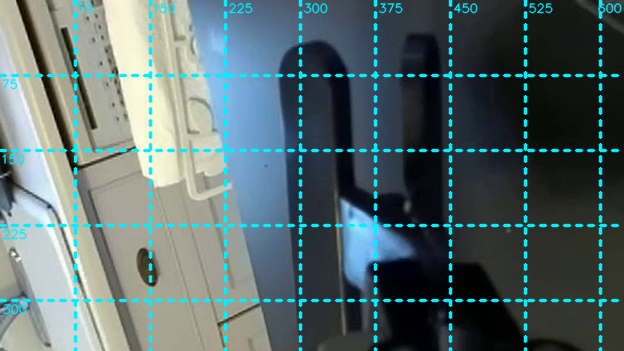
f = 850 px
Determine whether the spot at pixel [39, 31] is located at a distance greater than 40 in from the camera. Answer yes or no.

Yes.

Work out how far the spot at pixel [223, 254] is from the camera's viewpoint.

About 60.1 in.

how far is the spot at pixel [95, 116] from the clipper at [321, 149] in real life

About 48.8 in.

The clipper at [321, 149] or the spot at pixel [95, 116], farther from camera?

The spot at pixel [95, 116].

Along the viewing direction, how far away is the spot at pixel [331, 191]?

About 7.0 in.

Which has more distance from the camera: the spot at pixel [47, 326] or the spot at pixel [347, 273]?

The spot at pixel [47, 326].

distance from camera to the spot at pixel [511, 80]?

About 7.4 in.

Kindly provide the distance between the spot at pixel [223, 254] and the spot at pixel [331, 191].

About 53.8 in.

